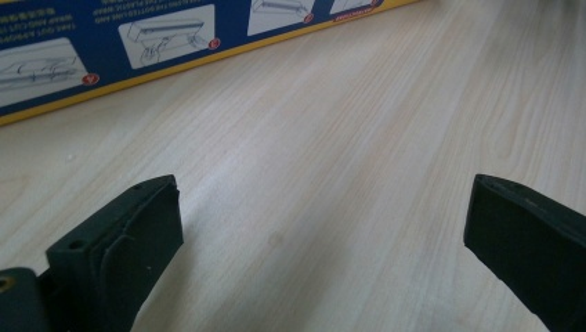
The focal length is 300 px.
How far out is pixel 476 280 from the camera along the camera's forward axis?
13.3 centimetres

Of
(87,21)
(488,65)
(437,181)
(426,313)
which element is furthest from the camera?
(488,65)

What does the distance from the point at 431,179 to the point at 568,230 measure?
8.9 centimetres

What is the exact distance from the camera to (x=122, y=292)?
0.062 meters

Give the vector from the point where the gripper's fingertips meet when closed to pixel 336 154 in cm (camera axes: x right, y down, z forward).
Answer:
(1.1, -1.3, 2.9)

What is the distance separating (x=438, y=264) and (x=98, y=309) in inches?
5.00

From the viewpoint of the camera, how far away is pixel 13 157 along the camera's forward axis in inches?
4.28

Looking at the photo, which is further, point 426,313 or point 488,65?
point 488,65

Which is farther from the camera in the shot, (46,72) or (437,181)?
(437,181)

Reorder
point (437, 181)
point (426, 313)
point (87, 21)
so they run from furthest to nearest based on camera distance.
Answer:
1. point (437, 181)
2. point (426, 313)
3. point (87, 21)

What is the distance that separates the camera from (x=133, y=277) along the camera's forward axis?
0.066 meters

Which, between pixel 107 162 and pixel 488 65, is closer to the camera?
pixel 107 162

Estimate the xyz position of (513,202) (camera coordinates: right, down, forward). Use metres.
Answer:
(0.054, 0.009, 0.073)

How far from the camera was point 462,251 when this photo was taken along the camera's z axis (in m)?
0.137

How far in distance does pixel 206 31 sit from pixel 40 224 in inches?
3.84

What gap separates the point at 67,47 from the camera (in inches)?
4.07

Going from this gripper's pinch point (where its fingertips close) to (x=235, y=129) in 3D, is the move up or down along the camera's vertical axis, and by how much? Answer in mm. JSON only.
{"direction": "up", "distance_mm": 24}

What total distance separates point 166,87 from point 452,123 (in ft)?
0.500

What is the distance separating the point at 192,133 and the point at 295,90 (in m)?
0.055

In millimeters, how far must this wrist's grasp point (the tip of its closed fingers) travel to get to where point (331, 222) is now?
23

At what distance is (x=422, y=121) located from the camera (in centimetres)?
16.5

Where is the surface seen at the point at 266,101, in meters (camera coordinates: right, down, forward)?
(-0.013, -0.031, 0.146)

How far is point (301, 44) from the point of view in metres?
0.167

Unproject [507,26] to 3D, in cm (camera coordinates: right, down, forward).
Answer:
(16.2, -10.5, 22.5)

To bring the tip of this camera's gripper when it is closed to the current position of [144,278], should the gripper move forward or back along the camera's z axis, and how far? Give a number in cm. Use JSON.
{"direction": "back", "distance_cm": 4.3}

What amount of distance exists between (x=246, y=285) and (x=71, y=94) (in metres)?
0.102

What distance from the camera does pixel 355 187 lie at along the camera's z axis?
138 millimetres
